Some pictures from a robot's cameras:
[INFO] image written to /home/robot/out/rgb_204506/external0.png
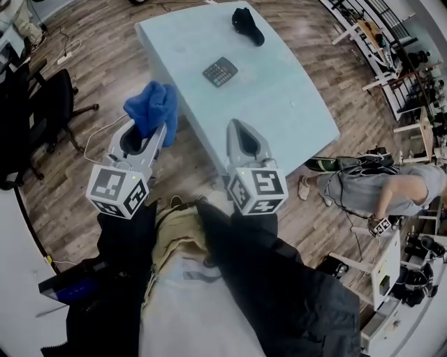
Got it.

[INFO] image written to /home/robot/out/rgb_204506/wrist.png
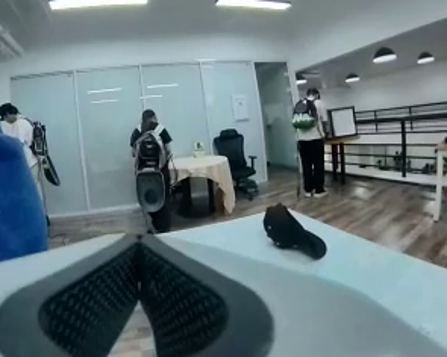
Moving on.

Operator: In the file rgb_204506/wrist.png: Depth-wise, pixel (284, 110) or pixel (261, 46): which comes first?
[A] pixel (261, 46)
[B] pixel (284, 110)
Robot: [A]
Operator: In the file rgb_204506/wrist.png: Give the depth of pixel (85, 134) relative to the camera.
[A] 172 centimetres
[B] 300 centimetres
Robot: [B]
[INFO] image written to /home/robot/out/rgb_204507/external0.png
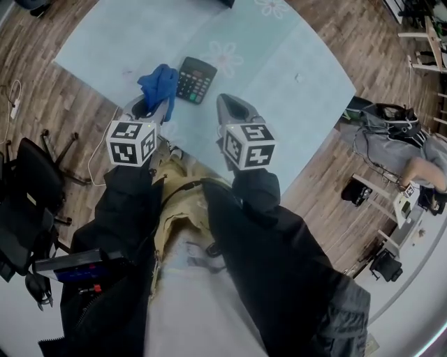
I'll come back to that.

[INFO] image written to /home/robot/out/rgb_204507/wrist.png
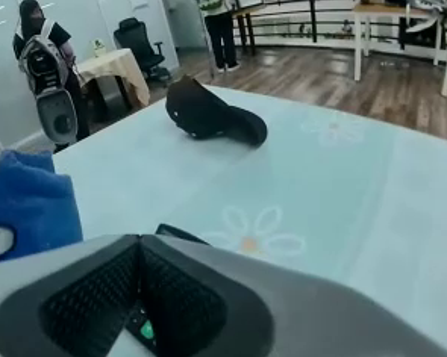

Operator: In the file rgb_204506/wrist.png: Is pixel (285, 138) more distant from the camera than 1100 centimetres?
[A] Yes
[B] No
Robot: [B]
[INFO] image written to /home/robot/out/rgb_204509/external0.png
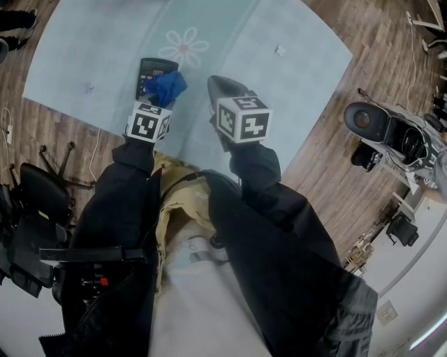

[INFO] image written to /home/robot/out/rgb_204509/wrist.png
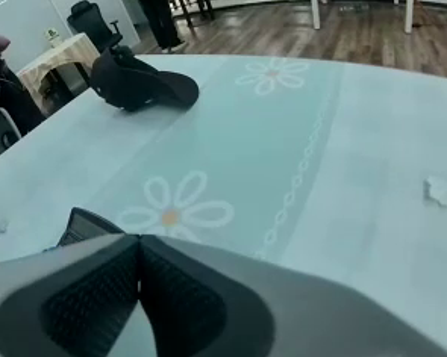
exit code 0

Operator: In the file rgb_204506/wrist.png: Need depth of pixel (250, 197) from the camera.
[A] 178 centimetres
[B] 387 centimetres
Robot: [B]
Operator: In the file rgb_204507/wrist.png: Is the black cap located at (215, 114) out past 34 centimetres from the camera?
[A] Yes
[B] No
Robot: [A]
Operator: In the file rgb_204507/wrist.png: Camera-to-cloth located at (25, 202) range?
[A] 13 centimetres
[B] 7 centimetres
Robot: [A]
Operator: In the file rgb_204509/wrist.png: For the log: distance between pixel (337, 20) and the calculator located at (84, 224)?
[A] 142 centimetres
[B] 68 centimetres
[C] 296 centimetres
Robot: [C]
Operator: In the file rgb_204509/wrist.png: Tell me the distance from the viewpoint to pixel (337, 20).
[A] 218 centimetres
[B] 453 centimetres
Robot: [A]
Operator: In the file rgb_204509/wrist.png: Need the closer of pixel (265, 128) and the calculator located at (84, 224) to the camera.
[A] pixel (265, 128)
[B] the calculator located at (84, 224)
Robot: [B]
